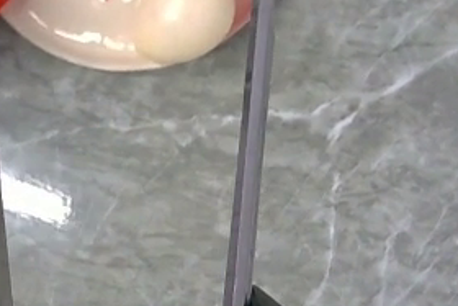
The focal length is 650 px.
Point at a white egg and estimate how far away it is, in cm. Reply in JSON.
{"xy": [185, 13], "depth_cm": 34.2}
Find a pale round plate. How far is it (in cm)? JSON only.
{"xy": [72, 7], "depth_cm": 38.5}
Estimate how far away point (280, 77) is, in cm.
37.7
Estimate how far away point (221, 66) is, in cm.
38.3
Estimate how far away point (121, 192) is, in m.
0.411
